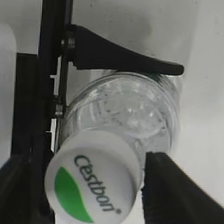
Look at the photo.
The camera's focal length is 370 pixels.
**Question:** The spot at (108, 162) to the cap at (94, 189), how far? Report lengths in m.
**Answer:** About 0.010 m

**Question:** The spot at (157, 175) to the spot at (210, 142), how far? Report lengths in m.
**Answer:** About 0.198 m

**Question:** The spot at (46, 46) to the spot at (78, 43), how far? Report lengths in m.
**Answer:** About 0.019 m

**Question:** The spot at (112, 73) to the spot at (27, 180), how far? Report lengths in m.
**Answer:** About 0.101 m

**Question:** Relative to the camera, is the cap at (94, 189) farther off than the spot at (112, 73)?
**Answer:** Nope

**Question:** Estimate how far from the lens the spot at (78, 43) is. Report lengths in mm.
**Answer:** About 207 mm

